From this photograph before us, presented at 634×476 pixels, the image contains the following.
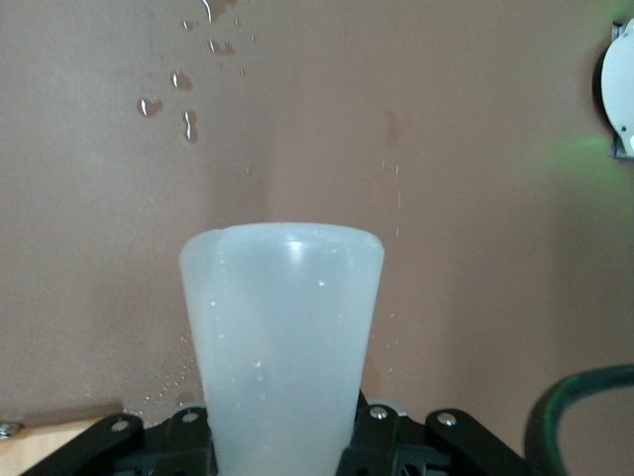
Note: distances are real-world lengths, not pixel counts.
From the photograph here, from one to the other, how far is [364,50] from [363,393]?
1.108 ft

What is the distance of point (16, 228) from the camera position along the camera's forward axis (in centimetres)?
26.1

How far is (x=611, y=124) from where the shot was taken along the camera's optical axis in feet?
1.67

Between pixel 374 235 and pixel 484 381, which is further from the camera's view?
pixel 484 381

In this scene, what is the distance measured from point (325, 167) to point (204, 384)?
264mm

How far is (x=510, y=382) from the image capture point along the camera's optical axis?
452 mm

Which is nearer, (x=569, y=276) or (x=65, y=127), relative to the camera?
(x=65, y=127)

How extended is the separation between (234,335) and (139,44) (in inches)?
10.91

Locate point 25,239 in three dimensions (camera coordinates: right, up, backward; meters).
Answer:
(-0.204, 0.000, -0.263)

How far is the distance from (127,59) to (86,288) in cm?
17.4

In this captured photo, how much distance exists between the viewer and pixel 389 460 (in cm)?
8.8

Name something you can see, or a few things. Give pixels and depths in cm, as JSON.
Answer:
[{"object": "whitish bottle", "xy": [282, 338], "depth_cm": 11.0}]

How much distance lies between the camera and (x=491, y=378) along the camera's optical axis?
1.444 ft

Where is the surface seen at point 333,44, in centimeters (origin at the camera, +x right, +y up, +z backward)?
(1.3, 18.3, -35.7)

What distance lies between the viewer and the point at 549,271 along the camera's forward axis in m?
0.48

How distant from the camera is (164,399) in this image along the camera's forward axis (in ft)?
0.98

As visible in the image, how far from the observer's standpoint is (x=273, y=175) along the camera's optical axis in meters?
0.33

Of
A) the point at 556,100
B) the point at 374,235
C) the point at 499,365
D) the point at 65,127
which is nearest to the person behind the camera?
the point at 65,127
